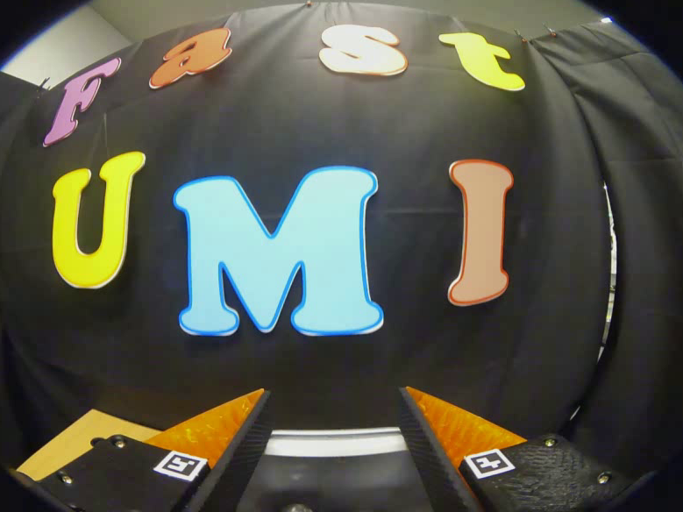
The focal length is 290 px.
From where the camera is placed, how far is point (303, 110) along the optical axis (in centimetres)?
40.9

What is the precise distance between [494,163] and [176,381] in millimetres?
760

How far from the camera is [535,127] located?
17.21 inches

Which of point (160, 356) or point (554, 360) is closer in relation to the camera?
point (160, 356)

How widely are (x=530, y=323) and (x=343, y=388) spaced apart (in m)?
0.423

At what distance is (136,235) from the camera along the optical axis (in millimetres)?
390

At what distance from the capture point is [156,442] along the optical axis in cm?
6.5

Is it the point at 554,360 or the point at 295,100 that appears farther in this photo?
the point at 554,360

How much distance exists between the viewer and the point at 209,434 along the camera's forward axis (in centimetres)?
8.2

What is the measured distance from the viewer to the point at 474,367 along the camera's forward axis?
1.608 ft

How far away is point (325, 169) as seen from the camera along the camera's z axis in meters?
0.406

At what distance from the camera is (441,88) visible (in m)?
0.428

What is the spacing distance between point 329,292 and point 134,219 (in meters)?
0.371

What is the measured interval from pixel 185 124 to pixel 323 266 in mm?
387

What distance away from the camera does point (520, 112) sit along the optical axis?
436 millimetres

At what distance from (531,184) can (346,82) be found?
41.6 centimetres

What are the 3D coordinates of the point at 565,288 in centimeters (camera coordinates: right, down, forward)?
(47.7, 6.7, 44.8)

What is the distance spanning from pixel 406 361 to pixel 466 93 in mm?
607

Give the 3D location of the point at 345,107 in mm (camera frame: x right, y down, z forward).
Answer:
(8, -289, 414)

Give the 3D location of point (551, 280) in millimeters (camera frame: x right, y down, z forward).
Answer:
(441, 49, 463)
